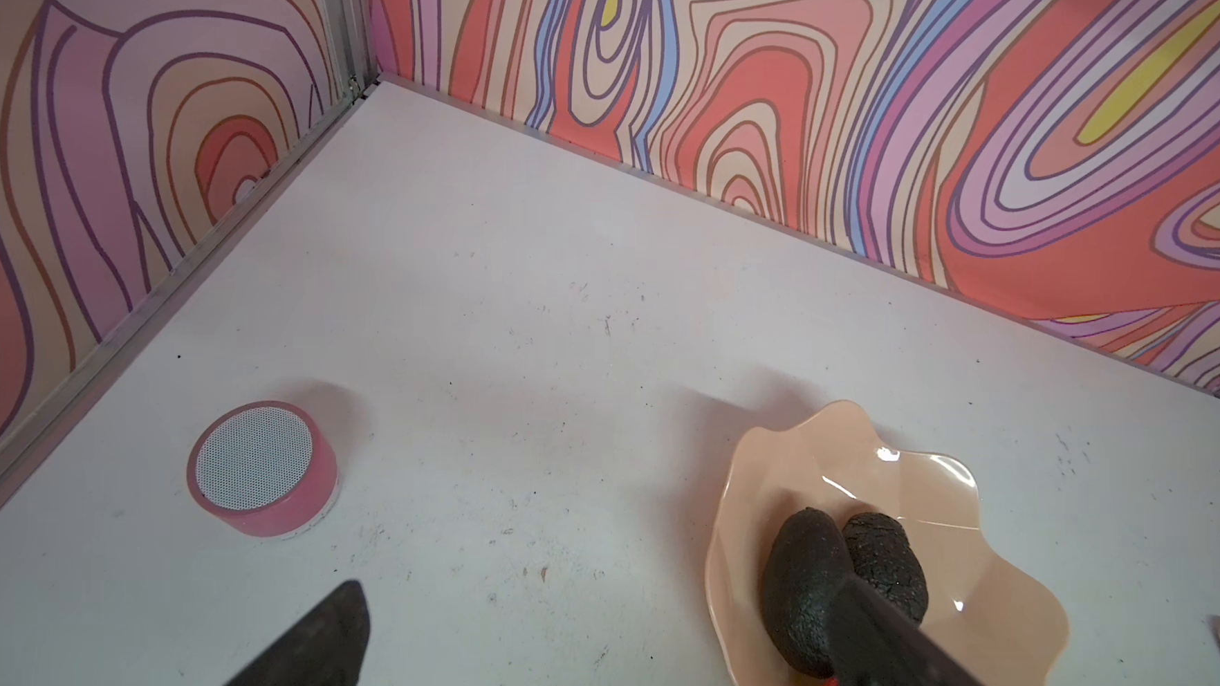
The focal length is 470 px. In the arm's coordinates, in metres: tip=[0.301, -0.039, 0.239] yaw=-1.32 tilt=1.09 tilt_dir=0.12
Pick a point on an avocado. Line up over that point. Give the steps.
Avocado: at (809, 565)
Going straight down, the gripper lands at: (489, 668)
Gap right in the picture ≈ 0.187 m
Gap up in the picture ≈ 0.049 m
Picture right, in the arm's axes = (cos(yaw), sin(yaw)) = (cos(-1.32), sin(-1.32)) = (0.248, -0.969)
Picture up, in the arm's axes = (-sin(yaw), cos(yaw)) = (0.969, 0.248)
Move = gap right × picture right + gap up × picture up = 0.187 × (0.248, -0.969) + 0.049 × (0.969, 0.248) = (0.094, -0.169) m
Target = tip + move = (0.301, -0.039) + (0.094, -0.169) = (0.395, -0.208) m
Distance to move = √(0.094² + (-0.169)²) = 0.193 m
Lined up to begin with (within 0.02 m)? 0.193 ≥ 0.02, so no
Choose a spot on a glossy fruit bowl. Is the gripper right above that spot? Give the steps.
Glossy fruit bowl: at (994, 619)
Going straight down, the gripper lands at: (489, 668)
Gap right in the picture ≈ 0.351 m
Gap up in the picture ≈ 0.027 m
Picture right, in the arm's axes = (cos(yaw), sin(yaw)) = (cos(-1.32), sin(-1.32)) = (0.248, -0.969)
Picture up, in the arm's axes = (-sin(yaw), cos(yaw)) = (0.969, 0.248)
Move = gap right × picture right + gap up × picture up = 0.351 × (0.248, -0.969) + 0.027 × (0.969, 0.248) = (0.113, -0.333) m
Target = tip + move = (0.301, -0.039) + (0.113, -0.333) = (0.414, -0.372) m
Distance to move = √(0.113² + (-0.333)²) = 0.352 m
Lined up (within 0.02 m)? 0.352 ≥ 0.02, so no
